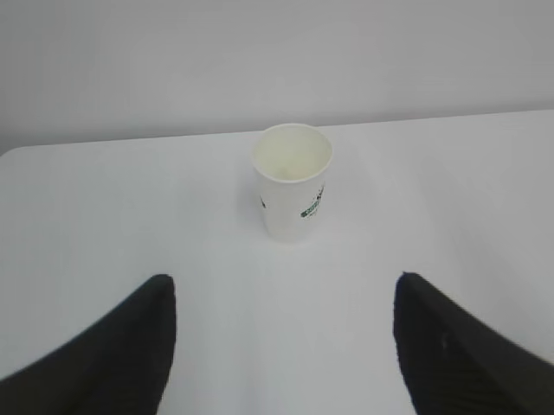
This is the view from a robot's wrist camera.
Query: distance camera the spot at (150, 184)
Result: Approximately 55.7 centimeters
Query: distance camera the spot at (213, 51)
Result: Approximately 55.8 centimeters
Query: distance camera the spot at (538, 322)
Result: Approximately 41.8 centimeters
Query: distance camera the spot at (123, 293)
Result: Approximately 44.6 centimeters
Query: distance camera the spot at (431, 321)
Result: Approximately 9.4 centimeters
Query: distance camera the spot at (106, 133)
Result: Approximately 64.3 centimeters
